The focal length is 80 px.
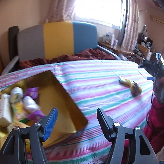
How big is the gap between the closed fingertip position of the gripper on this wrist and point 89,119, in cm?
11.7

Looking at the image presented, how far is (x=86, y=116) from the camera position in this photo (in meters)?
0.224

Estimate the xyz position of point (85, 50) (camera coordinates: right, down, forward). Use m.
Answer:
(0.042, -0.314, 0.719)

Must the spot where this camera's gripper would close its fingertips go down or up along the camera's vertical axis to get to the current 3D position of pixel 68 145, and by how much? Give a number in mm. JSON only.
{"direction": "down", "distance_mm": 118}

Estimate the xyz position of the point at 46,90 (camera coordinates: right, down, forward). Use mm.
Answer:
(-147, 33, 293)

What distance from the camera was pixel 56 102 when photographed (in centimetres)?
25.4

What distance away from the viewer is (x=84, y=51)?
711 mm

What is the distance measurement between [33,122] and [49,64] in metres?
0.422

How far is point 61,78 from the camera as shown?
37.1 centimetres

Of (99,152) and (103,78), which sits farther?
(103,78)

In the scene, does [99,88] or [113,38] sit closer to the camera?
[99,88]

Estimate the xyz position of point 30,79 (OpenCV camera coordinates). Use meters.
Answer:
(-0.221, -0.016, 0.280)

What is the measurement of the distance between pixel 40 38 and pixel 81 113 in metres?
0.980

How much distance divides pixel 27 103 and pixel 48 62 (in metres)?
0.393

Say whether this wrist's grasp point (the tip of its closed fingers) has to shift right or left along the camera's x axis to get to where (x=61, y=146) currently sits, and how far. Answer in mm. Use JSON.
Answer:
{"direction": "left", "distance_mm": 42}

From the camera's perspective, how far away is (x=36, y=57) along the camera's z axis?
0.832 meters

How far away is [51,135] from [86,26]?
3.904 ft

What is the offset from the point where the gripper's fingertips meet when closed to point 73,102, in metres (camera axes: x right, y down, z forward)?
(-0.015, 0.011, 0.078)

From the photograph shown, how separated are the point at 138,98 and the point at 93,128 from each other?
276 millimetres

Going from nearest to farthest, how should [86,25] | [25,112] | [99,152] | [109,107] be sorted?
[99,152]
[25,112]
[109,107]
[86,25]

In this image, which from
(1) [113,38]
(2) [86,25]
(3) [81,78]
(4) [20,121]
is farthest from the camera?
(1) [113,38]

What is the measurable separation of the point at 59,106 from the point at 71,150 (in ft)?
0.482

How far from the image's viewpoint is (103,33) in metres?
1.290

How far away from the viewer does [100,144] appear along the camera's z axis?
0.156 metres

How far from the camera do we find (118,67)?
544 mm

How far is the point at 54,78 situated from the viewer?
0.290 m

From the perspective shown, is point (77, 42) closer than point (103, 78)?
No
